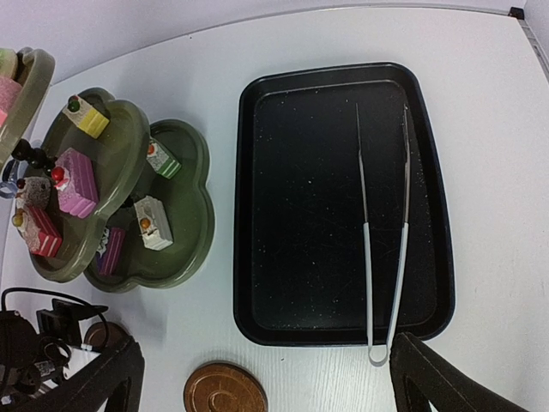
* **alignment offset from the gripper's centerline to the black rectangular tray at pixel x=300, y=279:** right 3.9 cm / down 13.1 cm
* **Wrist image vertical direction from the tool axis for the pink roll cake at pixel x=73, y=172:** up
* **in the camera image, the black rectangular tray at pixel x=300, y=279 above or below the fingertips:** above
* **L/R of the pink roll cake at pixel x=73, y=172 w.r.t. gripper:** left
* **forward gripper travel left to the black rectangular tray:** 19.5 cm
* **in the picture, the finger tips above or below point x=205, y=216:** below
